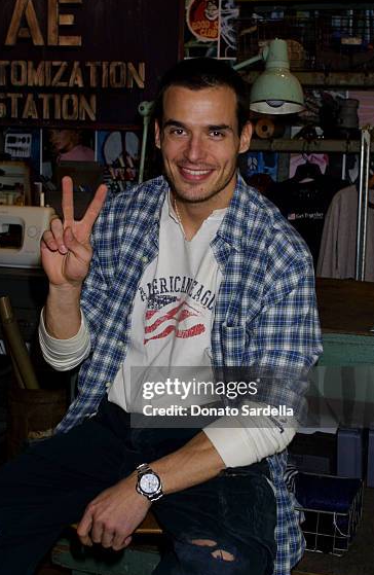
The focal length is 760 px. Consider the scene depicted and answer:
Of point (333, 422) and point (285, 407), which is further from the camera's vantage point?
point (333, 422)

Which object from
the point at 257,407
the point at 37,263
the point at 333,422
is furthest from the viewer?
the point at 333,422

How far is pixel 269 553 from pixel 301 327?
1.70ft

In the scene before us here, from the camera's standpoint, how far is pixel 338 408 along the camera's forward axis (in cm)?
465

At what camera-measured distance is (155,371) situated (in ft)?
6.54

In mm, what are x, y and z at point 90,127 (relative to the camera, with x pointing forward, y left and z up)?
(5164, 648, 1082)

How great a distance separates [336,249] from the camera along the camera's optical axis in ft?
14.9

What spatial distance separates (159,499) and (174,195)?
0.86m

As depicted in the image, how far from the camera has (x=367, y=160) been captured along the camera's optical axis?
359cm

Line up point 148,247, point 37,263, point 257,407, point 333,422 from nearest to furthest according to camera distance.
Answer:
1. point 257,407
2. point 148,247
3. point 37,263
4. point 333,422

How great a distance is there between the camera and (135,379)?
2037 millimetres

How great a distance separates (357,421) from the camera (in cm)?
443

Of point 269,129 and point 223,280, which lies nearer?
point 223,280

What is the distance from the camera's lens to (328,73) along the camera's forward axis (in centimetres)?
440

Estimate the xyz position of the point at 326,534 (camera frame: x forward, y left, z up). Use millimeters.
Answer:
(2263, -413, -731)

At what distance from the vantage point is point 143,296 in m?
2.07

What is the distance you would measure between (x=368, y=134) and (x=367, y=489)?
1.64 m

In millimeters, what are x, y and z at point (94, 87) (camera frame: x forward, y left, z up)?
(5154, 626, 1342)

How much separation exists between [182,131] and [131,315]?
1.67 ft

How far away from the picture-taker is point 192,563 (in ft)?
5.33

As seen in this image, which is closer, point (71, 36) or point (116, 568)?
point (116, 568)

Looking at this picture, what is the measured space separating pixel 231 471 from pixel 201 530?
0.58ft

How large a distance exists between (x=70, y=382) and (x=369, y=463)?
1315 mm
